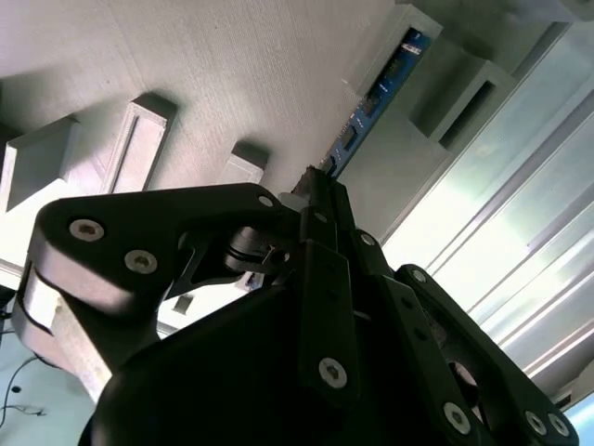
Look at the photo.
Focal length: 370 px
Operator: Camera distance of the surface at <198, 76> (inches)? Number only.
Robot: 6.3
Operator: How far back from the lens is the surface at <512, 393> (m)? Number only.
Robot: 0.087
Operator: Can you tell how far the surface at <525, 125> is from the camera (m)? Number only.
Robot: 0.173
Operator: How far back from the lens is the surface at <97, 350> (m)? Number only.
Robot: 0.066
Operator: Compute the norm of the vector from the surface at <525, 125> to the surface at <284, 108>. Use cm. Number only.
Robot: 11.5
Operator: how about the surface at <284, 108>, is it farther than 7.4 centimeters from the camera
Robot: Yes.
